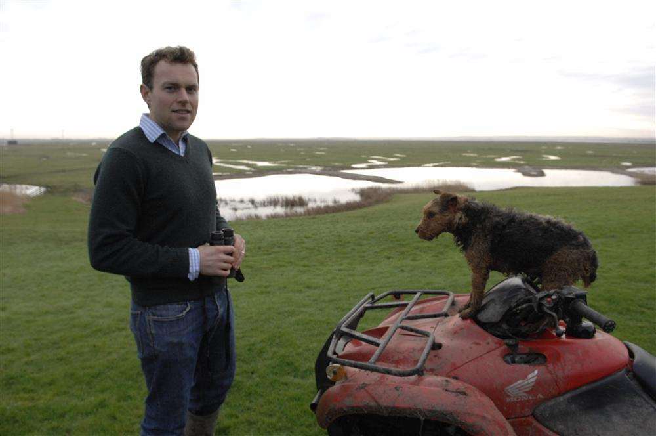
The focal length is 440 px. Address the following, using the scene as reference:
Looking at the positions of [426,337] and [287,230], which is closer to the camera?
[426,337]

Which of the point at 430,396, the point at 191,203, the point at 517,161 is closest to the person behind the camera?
the point at 430,396

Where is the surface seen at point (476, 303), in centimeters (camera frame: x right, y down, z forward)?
(104, 59, 310)

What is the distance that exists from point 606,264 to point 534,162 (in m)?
54.7

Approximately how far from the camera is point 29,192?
105 feet

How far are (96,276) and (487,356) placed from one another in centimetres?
1153

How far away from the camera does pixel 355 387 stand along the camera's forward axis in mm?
2611

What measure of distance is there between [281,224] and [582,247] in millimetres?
15757

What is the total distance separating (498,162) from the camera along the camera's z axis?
199 ft

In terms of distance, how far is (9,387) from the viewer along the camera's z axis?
5.78 meters

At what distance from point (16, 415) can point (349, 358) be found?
14.4ft

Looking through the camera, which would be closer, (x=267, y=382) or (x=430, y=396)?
(x=430, y=396)

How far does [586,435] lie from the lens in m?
2.37

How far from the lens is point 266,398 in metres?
5.20

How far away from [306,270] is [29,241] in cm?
1199

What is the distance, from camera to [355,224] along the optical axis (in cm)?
1667

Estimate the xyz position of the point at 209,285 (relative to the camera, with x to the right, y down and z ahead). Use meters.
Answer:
(-0.79, 0.46, 2.98)

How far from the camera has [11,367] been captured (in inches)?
251

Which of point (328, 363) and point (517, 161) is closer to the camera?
point (328, 363)

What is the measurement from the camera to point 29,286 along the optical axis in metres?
10.9

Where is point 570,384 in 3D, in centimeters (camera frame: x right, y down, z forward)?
(137, 94, 251)

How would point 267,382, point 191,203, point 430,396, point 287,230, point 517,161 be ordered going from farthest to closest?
1. point 517,161
2. point 287,230
3. point 267,382
4. point 191,203
5. point 430,396

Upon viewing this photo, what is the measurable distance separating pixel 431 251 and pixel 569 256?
9.21m
